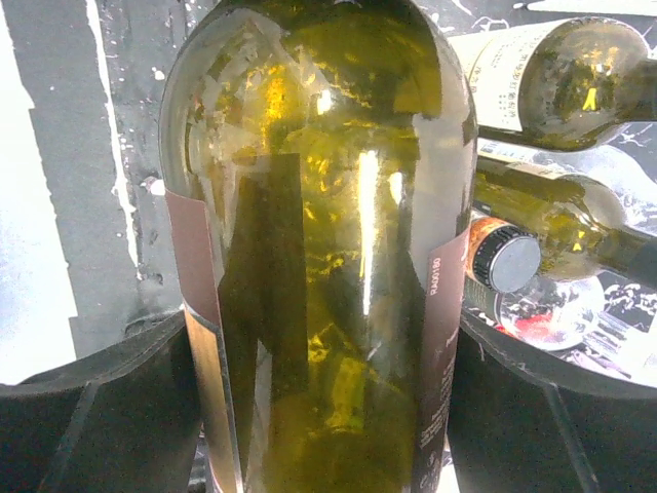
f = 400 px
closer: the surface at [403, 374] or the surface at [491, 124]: The surface at [403, 374].
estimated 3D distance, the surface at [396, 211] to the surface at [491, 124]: 22.6 cm.
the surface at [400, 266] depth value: 7.5 cm.
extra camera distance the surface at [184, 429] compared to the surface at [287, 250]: 4.0 cm.
